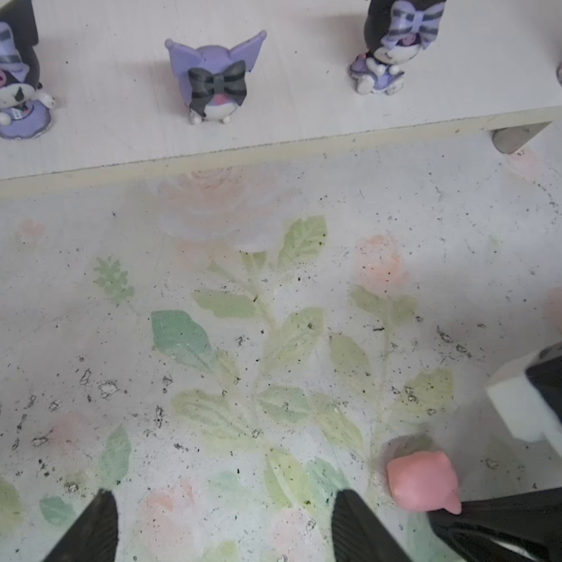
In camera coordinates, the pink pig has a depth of 232 mm.
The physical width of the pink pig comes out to 42 mm.
